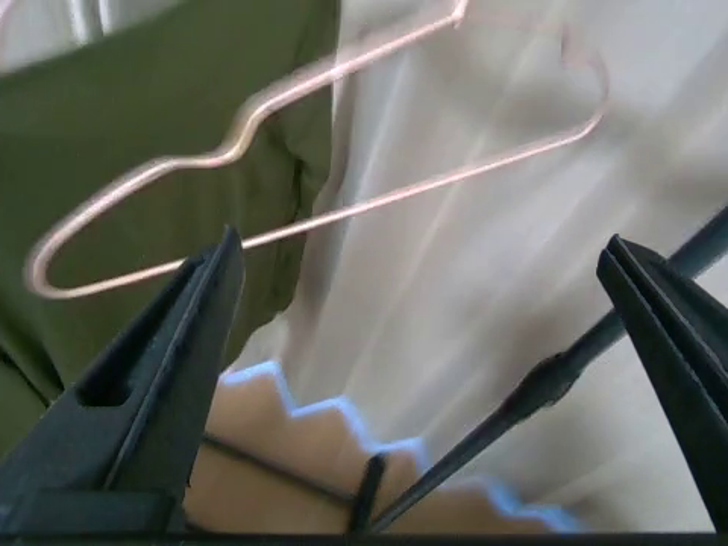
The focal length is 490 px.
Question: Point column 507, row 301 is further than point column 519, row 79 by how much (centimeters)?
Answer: 24.3

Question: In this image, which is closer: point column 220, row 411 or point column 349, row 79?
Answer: point column 349, row 79

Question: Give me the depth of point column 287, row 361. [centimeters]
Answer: 105.0

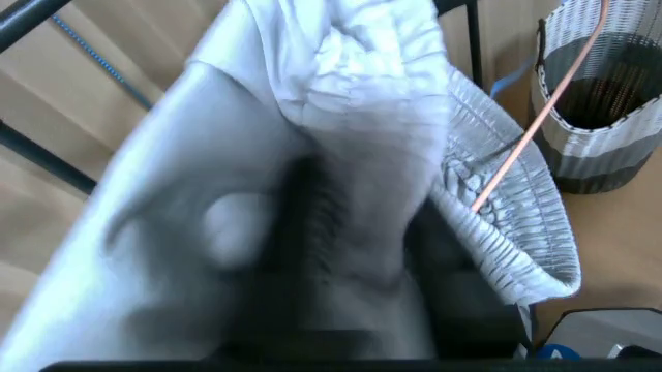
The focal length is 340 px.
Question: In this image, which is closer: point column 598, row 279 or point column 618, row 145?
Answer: point column 618, row 145

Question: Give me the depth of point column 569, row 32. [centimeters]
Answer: 91.2

